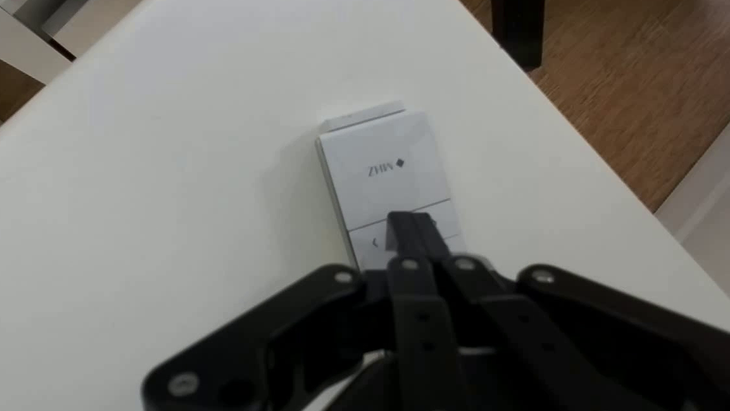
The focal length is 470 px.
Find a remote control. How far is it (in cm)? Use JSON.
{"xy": [389, 188], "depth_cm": 17.5}
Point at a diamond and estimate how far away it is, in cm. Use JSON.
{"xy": [399, 164], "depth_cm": 17.6}
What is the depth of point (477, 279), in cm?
12.1
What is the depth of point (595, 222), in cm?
20.5
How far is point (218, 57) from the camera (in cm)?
18.2
